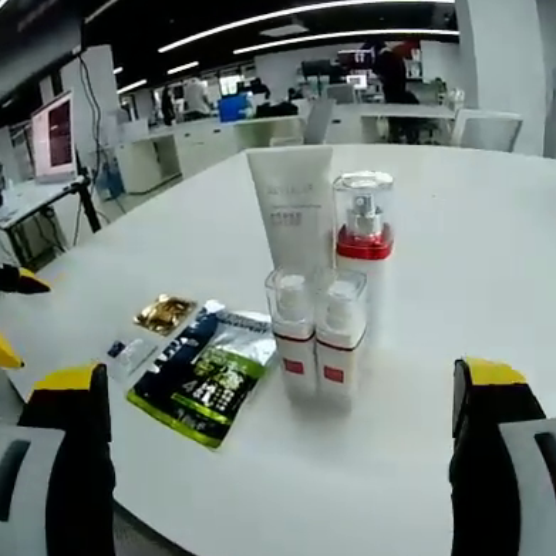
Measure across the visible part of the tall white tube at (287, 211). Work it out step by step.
True size ≈ 4.9 cm
Edge pixels: (260, 211), (330, 211)
Apparent size = 330 - 260 = 70 px
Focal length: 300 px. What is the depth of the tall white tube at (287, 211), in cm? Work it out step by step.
Distance from the camera = focal length · true size / apparent size = 300 · 4.9 / 70 = 21.0 cm
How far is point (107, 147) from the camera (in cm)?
323.7
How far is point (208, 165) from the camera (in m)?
2.91
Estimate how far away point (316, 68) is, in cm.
444.8
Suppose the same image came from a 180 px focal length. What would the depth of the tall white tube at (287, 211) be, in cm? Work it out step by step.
Distance from the camera = focal length · true size / apparent size = 180 · 4.9 / 70 = 12.6 cm
